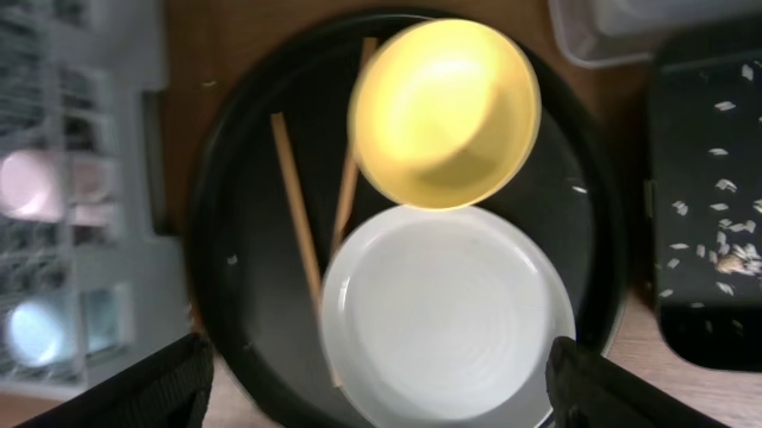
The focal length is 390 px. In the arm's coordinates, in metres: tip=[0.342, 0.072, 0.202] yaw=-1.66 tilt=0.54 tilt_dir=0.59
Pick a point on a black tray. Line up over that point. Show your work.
Black tray: pixel (710, 320)
Where the gripper would land: (475, 256)
Error right in the image ≈ 0.143 m
Error up in the image ≈ -0.033 m
Image right, in the arm's axes = (cos(yaw), sin(yaw)) = (cos(-1.66), sin(-1.66)) = (-0.089, -0.996)
Image up, in the arm's axes = (-sin(yaw), cos(yaw)) = (0.996, -0.089)
Move = error right · image right + error up · image up = 0.143 · (-0.089, -0.996) + (-0.033) · (0.996, -0.089) = (-0.046, -0.139) m
New position = tip + move = (0.342, 0.072) + (-0.046, -0.139) = (0.296, -0.067) m
Length of the move = √((-0.046)² + (-0.139)²) = 0.146 m
Already lined up (within 0.02 m)? 0.146 ≥ 0.02, so no
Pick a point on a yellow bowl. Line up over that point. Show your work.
Yellow bowl: pixel (445, 105)
Where the gripper would land: (475, 256)
Error right in the image ≈ -0.021 m
Error up in the image ≈ 0.112 m
Image right, in the arm's axes = (cos(yaw), sin(yaw)) = (cos(-1.66), sin(-1.66)) = (-0.089, -0.996)
Image up, in the arm's axes = (-sin(yaw), cos(yaw)) = (0.996, -0.089)
Move = error right · image right + error up · image up = -0.021 · (-0.089, -0.996) + 0.112 · (0.996, -0.089) = (0.113, 0.011) m
New position = tip + move = (0.342, 0.072) + (0.113, 0.011) = (0.455, 0.083) m
Length of the move = √(0.113² + 0.011²) = 0.114 m
Already lined up (within 0.02 m)? 0.114 ≥ 0.02, so no
